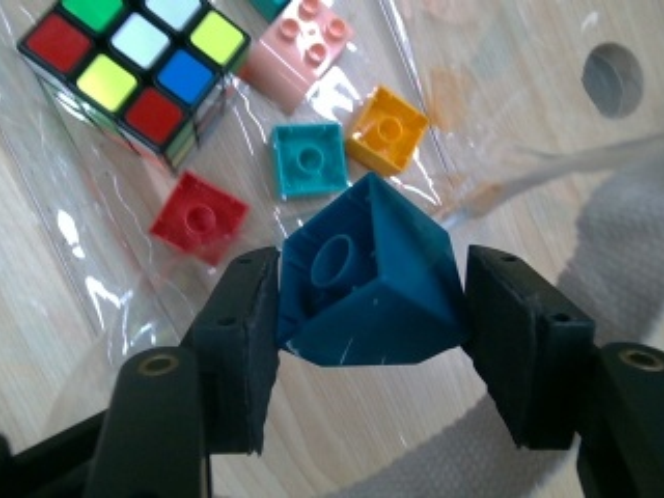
What's the spatial distance between the colour cube located at x=140, y=71 and the dark blue brick located at x=384, y=312 (cm)?
=> 12.8
Which is the more faraway one, the dark blue brick located at x=384, y=312 or the colour cube located at x=140, y=71?
=> colour cube
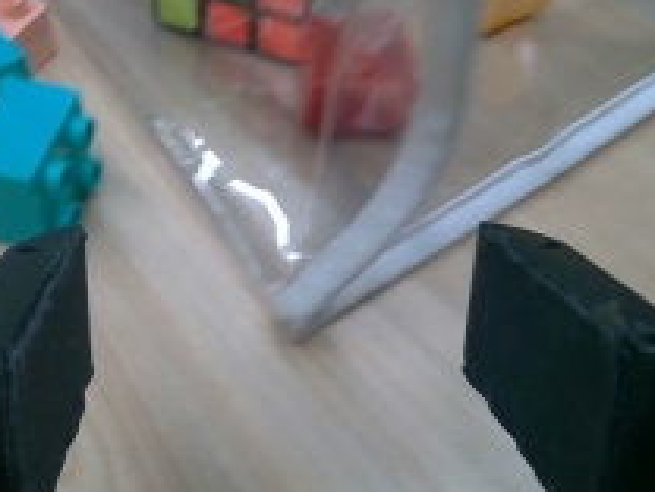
What's the spatial distance between the point at x=640, y=159 and the teal brick located at x=26, y=159 (cm)?
=> 18.3
Which is the more faraway one, the teal brick located at x=26, y=159 or the point at x=640, y=159?
=> point at x=640, y=159
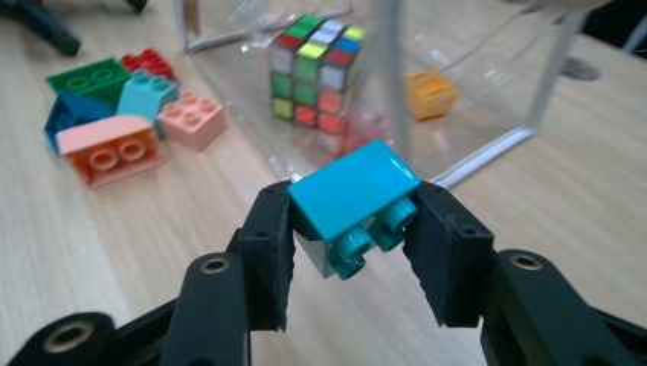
What's the spatial distance between the teal brick located at x=354, y=206 and the point at x=530, y=208 (cm)?
=> 19.1
Which is the more faraway one, the point at x=37, y=214 or the teal brick located at x=354, y=206?
=> point at x=37, y=214
